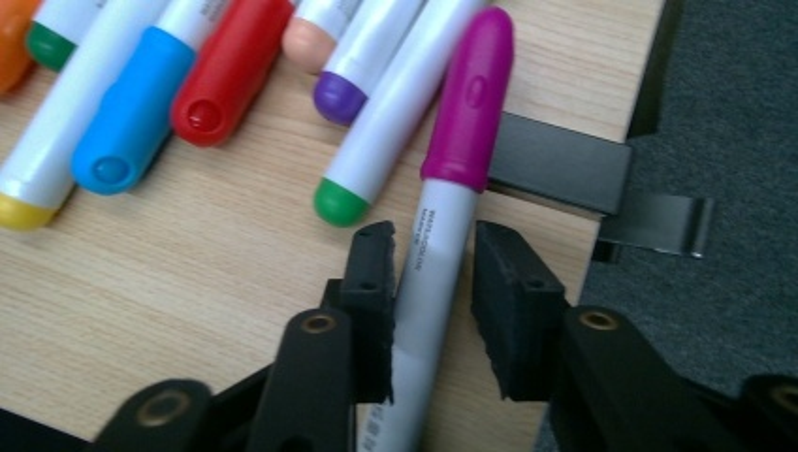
Which is nearer to us in this shot, the magenta-capped marker at <480, 66> or the green cap at <341, 208>? Reply in plain English. In this photo, of the magenta-capped marker at <480, 66> and the green cap at <341, 208>, the one closer to the camera is the magenta-capped marker.
Could you tell me how long the green cap at <341, 208> is in the real world? Reply in plain English. From one end to the other, the green cap at <341, 208> is roughly 1.3 cm.
The green cap at <341, 208> to the magenta-capped marker at <480, 66>, how far? Reply in plain English. The vector from the green cap at <341, 208> to the magenta-capped marker at <480, 66> has a length of 4.8 cm.
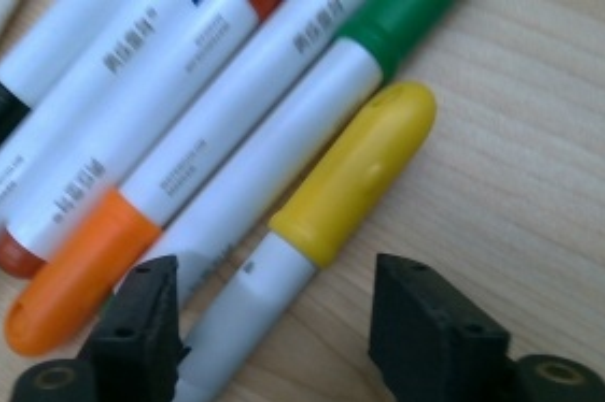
Could you tell me how long the yellow cap at <369, 155> is in the real world? Reply in plain English. From one end to the other, the yellow cap at <369, 155> is roughly 4.7 cm.
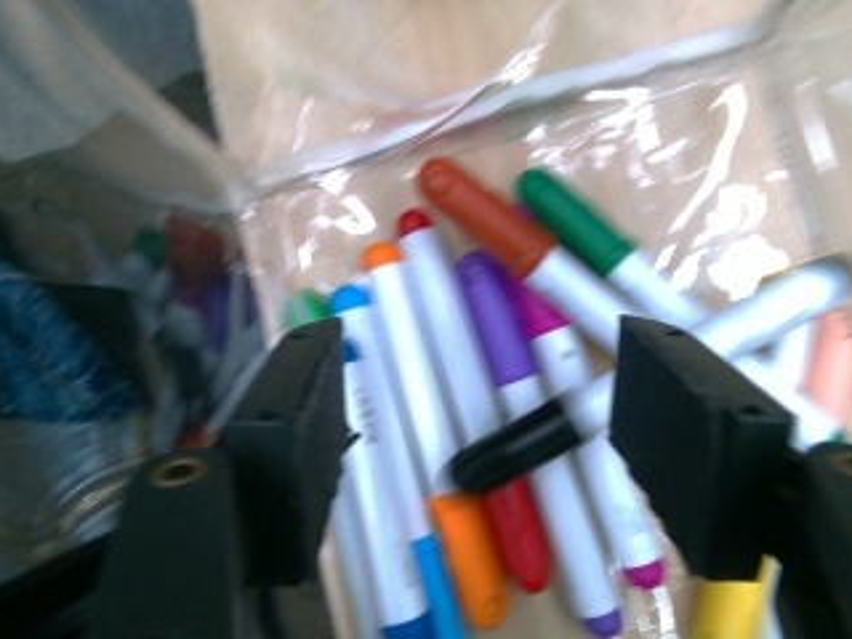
Could you tell me how long the orange-red cap at <512, 235> is in the real world? Reply in plain English. From one end to the other, the orange-red cap at <512, 235> is roughly 4.8 cm.
